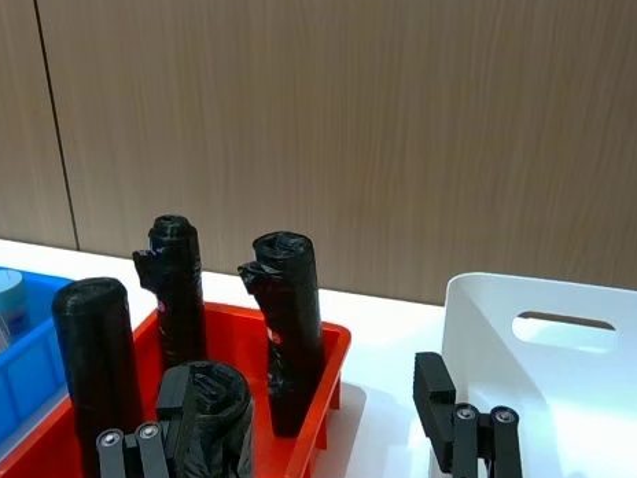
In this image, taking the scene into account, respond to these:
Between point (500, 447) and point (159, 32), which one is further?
point (159, 32)

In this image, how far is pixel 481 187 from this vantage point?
0.56 metres

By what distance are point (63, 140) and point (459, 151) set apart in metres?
0.49

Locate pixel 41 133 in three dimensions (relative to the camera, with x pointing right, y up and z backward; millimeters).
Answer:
(-361, 137, -679)

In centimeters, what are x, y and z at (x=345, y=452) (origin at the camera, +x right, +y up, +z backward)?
(2.0, -16.6, -43.2)

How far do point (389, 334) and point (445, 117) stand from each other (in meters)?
0.23

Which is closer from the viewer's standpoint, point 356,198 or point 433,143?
point 433,143

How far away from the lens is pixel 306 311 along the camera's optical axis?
1.316ft

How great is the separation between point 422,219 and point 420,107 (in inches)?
4.79

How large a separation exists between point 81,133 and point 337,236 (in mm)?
349

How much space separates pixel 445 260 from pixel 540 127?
0.565 feet

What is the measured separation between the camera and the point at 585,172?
532mm

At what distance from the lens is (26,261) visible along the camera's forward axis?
0.71 m

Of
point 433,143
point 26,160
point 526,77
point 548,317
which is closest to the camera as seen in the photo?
point 526,77

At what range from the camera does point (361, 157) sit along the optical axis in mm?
584

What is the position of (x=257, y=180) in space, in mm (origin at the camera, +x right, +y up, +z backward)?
(-72, 69, -628)

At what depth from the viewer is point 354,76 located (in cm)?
55.0

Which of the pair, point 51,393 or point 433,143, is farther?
point 433,143

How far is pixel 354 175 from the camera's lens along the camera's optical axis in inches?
23.43

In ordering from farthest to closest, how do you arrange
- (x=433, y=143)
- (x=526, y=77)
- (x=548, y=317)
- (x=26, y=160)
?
(x=26, y=160)
(x=548, y=317)
(x=433, y=143)
(x=526, y=77)

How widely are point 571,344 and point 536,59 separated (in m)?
0.26

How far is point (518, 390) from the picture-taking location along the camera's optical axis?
0.48 metres

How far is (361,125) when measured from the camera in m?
0.57
